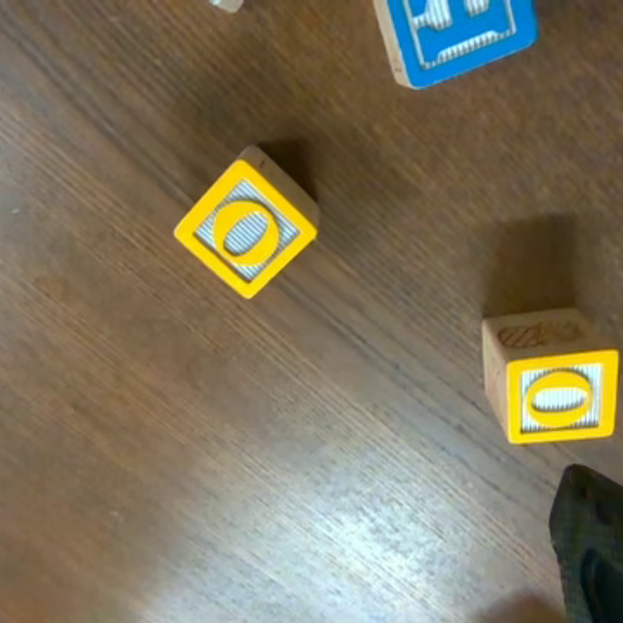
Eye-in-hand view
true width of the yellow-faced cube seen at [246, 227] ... 35 mm.
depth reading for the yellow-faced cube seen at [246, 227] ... 159 mm.
